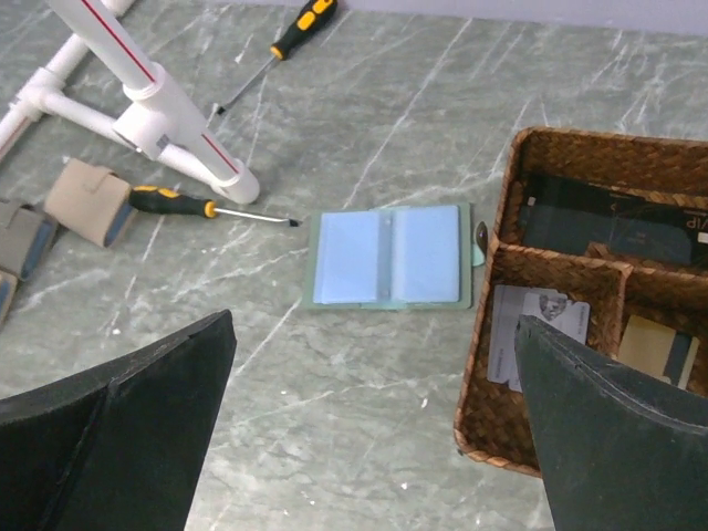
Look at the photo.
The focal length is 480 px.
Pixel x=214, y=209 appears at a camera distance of 52.4 cm.
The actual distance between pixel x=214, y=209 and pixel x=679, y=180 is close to 44.8 cm.
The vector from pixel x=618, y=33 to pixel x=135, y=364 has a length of 56.7 cm.
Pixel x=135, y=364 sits 10.1 cm from the camera.
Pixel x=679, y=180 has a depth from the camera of 38.8 cm.
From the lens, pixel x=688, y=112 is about 43.4 cm away.
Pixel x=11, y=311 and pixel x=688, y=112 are 74.4 cm apart.
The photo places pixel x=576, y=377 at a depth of 9.5 cm.
